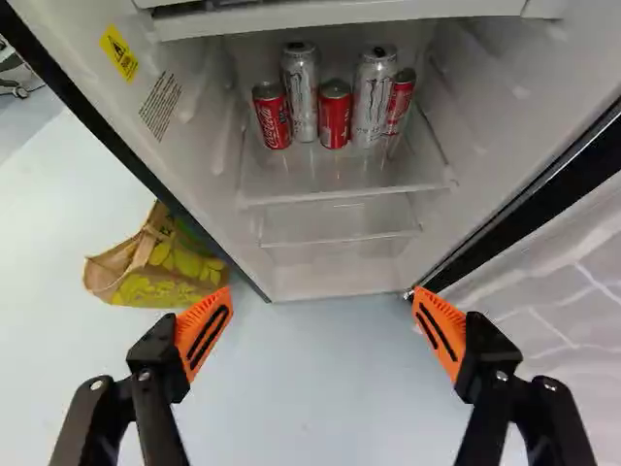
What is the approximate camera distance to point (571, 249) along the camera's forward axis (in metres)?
0.21

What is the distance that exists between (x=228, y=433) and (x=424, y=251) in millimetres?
664

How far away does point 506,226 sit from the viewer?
33.0 centimetres

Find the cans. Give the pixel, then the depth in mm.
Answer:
(336,119), 405 mm

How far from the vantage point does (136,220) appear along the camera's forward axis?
0.88 m

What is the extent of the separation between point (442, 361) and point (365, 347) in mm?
568

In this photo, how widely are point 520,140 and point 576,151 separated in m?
0.06

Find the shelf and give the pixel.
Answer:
(340, 177)

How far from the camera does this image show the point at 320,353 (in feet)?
2.13

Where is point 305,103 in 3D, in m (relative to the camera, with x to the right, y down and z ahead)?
(-0.026, -0.244, 0.402)

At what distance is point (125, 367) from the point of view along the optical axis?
64.5 cm

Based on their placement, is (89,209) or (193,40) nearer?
(193,40)

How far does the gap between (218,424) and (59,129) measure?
1.65 m

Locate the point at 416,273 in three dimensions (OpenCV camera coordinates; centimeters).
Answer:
(25.6, 7.9, 61.4)

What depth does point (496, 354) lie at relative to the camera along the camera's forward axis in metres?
0.11

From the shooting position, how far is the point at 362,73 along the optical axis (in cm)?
34.3

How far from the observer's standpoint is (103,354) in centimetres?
66.2

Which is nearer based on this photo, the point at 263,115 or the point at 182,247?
the point at 263,115

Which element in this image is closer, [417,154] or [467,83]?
[467,83]
